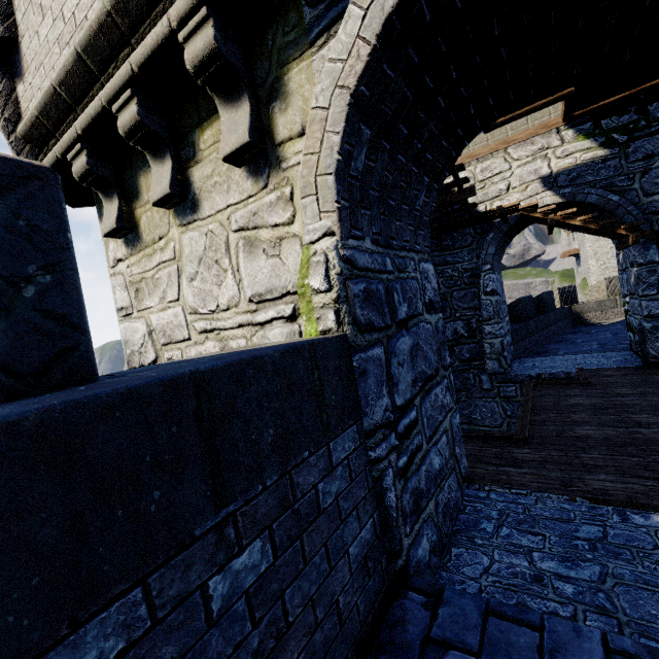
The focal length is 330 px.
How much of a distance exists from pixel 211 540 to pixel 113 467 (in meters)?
0.46

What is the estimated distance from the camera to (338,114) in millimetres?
2035

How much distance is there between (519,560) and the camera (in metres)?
2.75

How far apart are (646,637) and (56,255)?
3853 mm

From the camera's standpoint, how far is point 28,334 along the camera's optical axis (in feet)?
4.28

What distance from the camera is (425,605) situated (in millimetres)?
1993

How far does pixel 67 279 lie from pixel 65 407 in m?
0.84

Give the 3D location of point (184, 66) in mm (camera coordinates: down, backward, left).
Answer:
(-2060, -2580, 1133)

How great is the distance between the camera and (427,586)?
213 cm

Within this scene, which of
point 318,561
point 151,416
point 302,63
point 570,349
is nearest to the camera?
point 151,416

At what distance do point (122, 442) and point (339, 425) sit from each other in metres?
1.17

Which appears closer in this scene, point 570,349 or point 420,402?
point 420,402

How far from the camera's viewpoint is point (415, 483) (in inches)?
103

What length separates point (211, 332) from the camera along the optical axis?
3.05 metres

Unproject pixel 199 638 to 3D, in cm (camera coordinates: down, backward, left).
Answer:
(101, -108, 43)

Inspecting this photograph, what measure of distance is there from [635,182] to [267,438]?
9734mm

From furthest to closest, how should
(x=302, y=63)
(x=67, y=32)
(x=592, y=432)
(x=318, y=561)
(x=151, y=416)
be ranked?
(x=592, y=432) > (x=67, y=32) > (x=302, y=63) > (x=318, y=561) > (x=151, y=416)

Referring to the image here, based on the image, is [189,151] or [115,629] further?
[189,151]

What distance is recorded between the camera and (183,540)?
1078mm

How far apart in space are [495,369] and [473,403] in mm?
1298

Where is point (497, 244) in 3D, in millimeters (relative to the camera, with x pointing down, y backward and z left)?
(-2244, -8703, -4447)

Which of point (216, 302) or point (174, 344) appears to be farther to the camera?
point (174, 344)

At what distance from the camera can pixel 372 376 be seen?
224cm
